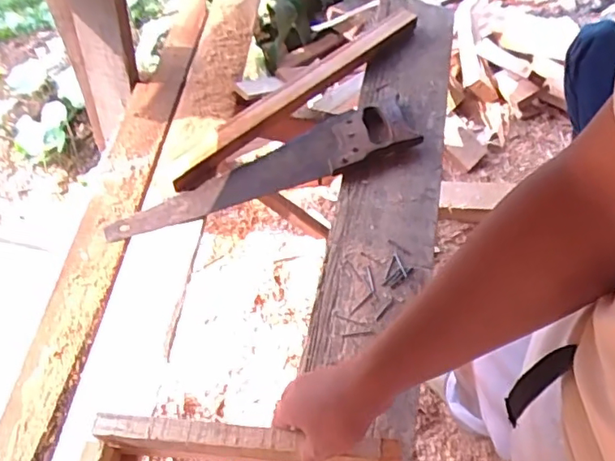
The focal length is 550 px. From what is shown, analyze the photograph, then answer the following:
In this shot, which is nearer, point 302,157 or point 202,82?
point 302,157

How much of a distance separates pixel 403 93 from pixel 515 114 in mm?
948

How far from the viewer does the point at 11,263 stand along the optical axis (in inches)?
83.43

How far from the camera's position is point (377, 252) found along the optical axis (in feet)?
2.556

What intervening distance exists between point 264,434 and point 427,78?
0.696 meters

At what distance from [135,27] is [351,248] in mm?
1764

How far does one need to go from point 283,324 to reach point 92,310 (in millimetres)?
587

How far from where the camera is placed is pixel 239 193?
32.00 inches

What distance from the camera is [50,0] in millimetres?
895

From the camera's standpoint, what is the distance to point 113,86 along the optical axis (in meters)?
0.974

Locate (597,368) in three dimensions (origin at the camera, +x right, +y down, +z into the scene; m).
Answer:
(0.177, 0.084, 0.333)

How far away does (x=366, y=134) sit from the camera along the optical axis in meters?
0.885

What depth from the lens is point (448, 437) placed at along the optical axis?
4.117ft

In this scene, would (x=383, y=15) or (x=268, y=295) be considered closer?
(x=383, y=15)

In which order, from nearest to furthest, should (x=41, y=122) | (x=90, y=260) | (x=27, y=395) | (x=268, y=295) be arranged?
(x=27, y=395) < (x=90, y=260) < (x=268, y=295) < (x=41, y=122)

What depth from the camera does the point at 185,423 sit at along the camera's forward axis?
558mm

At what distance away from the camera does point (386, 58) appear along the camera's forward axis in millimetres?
996

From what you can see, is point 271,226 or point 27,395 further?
point 271,226

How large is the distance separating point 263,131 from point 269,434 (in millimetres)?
521

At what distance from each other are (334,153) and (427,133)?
16.2cm

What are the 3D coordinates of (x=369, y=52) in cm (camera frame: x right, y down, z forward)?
(11.2, -32.1, 98.4)

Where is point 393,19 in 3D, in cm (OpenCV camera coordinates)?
(16.2, -39.8, 103.1)

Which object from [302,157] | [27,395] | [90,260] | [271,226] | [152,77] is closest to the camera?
[27,395]
